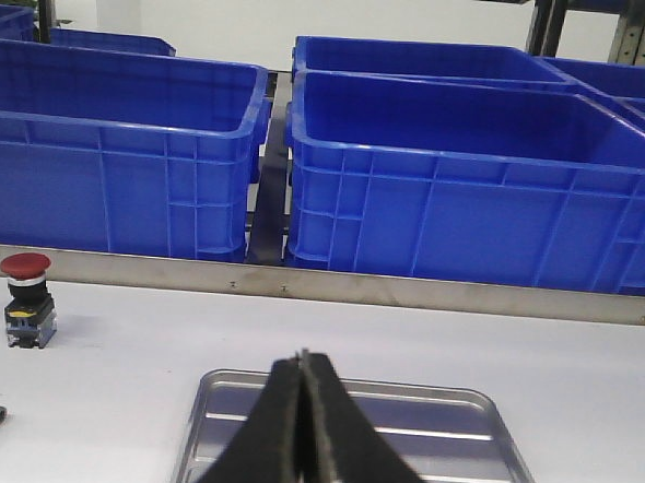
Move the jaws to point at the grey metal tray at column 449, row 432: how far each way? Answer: Right: 115 mm / down: 203 mm.
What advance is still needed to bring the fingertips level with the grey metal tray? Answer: 239 mm.
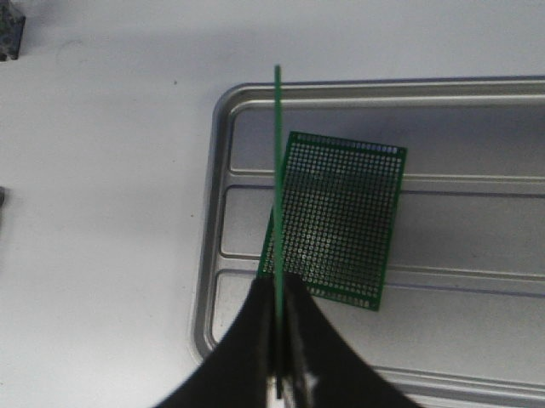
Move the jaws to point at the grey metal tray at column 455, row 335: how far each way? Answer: Right: 78 mm / down: 53 mm.
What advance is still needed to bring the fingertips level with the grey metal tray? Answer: 55 mm.
